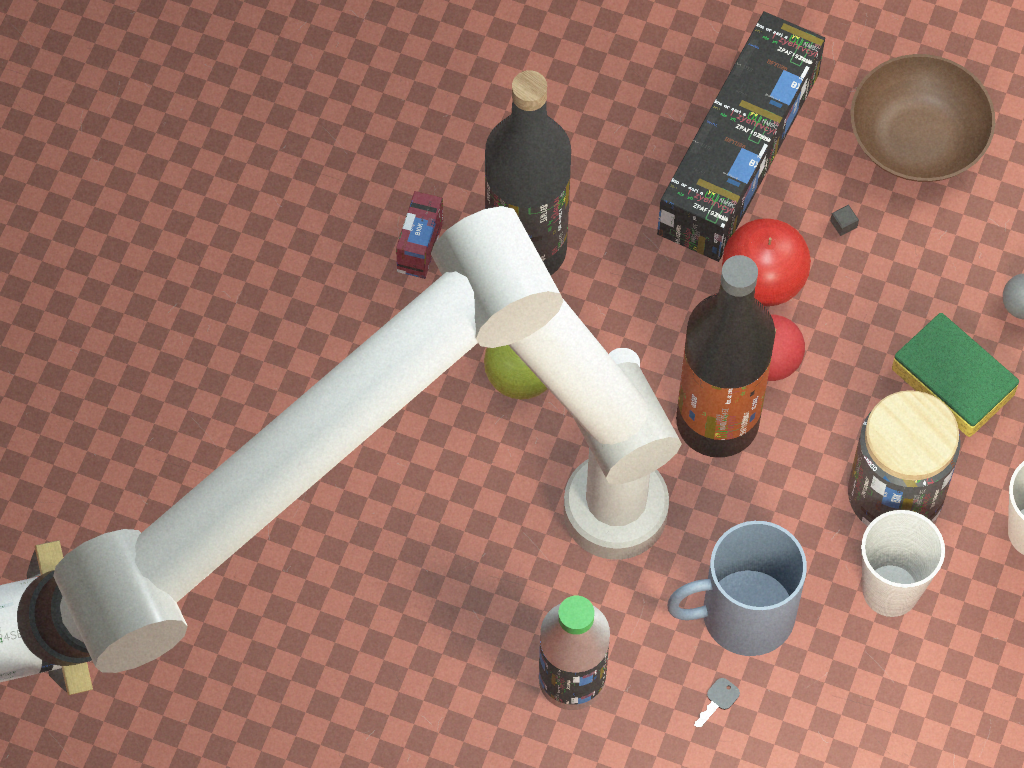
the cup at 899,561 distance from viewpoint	9.9 ft
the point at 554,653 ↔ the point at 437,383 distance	1.1 ft
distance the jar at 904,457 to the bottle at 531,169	1.3 ft
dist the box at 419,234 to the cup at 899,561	1.7 ft
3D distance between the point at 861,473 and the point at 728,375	0.5 ft
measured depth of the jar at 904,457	9.6 ft
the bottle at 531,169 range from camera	9.7 ft
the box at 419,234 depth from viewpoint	10.2 ft
